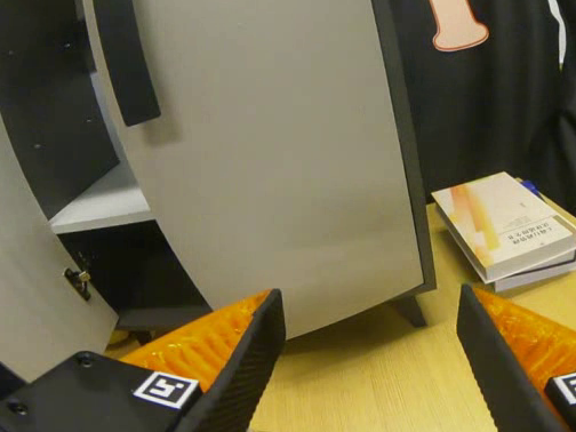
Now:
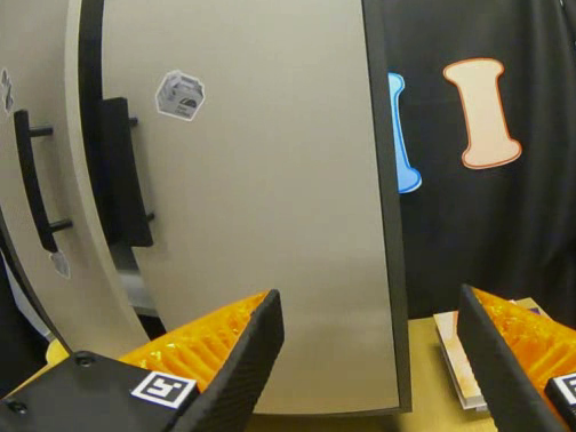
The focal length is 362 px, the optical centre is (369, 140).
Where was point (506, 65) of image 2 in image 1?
out of view
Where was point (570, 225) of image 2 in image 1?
[544, 105]
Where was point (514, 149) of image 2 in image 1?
[482, 32]
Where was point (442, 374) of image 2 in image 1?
[455, 255]
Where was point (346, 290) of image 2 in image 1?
[354, 127]
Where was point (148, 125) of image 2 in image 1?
out of view
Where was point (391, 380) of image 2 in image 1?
[409, 234]
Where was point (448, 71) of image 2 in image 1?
out of view
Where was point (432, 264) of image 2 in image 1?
[418, 151]
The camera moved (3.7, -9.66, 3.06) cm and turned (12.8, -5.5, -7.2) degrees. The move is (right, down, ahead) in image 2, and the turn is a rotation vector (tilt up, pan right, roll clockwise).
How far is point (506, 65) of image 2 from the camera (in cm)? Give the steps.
In image 1: out of view, so can't triangulate
Estimated depth ≈ 91.6 cm
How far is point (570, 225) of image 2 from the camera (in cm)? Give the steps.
In image 1: (544, 105)
Lens distortion: too large to triangulate
Estimated depth ≈ 91.6 cm
